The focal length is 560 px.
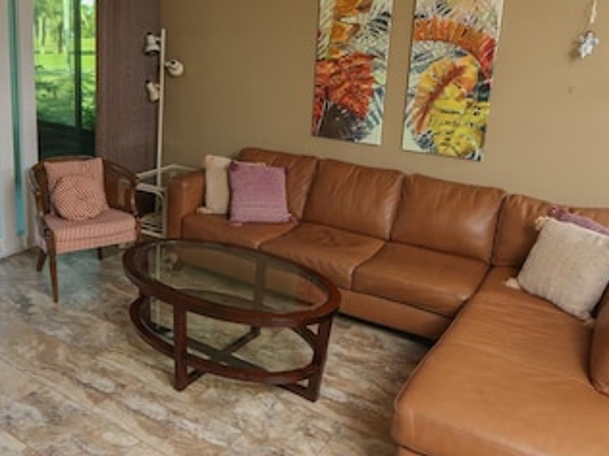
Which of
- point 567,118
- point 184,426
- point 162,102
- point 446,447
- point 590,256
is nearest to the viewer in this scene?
point 446,447

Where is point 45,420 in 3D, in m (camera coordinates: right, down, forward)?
(-1.12, 0.82, 2.36)

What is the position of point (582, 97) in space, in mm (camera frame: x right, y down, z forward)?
(1576, -771, 3410)

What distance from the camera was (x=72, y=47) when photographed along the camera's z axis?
3994 mm

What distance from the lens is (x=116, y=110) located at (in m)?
4.26

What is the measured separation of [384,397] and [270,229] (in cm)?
133

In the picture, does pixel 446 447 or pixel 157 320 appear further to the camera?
pixel 157 320

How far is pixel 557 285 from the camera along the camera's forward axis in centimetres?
292

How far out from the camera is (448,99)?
145 inches

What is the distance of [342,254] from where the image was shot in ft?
11.1

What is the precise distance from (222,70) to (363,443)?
299 cm

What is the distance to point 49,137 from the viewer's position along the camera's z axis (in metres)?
4.04

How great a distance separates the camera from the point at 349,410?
2681 millimetres

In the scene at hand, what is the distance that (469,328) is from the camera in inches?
104

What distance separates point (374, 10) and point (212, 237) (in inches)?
73.1

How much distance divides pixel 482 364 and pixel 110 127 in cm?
320

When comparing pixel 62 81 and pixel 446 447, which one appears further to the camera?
pixel 62 81

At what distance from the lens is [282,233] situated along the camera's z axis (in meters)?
3.67

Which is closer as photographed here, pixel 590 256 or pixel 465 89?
pixel 590 256

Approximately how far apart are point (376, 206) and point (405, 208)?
182mm

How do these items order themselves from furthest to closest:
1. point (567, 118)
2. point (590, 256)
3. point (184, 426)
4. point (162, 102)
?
point (162, 102), point (567, 118), point (590, 256), point (184, 426)

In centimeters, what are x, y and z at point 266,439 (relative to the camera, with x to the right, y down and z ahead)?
(-17, 87, 244)

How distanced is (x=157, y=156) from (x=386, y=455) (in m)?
3.23
